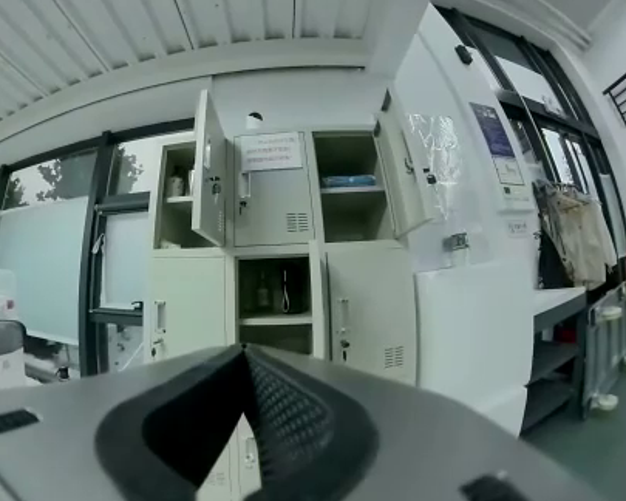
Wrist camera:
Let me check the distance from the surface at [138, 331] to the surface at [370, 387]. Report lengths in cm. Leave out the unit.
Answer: 187.0
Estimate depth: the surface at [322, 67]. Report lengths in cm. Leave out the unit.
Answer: 143.8
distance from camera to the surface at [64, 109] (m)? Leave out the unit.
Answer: 0.987
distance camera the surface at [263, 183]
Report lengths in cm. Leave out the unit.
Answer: 76.6
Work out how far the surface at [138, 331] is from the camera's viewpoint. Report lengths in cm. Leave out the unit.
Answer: 134.2
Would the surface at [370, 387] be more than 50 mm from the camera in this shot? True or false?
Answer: true
